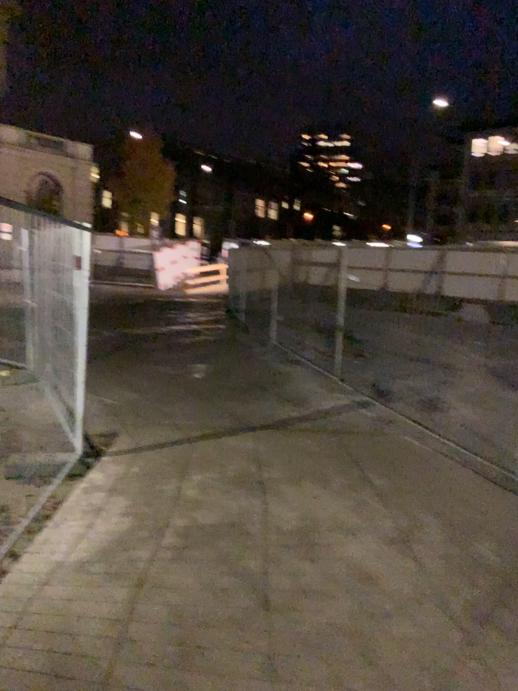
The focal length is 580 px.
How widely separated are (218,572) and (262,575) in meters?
0.21

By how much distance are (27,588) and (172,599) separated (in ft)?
2.13

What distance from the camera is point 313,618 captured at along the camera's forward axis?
97.9 inches

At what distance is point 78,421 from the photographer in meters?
4.10

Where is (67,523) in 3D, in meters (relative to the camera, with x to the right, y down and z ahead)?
(-1.08, 1.06, 3.28)

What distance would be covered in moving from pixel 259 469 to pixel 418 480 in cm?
129

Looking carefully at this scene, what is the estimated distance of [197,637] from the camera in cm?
229

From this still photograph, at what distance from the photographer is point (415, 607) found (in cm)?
262

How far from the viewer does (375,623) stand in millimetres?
2479

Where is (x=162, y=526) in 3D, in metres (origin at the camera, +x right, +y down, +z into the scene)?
(-0.56, 1.09, 3.34)

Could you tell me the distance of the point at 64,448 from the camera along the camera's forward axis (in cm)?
407

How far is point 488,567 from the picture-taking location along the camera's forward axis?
10.0 ft

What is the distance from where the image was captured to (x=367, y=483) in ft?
14.7

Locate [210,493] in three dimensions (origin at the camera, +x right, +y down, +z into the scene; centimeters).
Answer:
(-33, 108, 398)

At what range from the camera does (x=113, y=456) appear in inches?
185
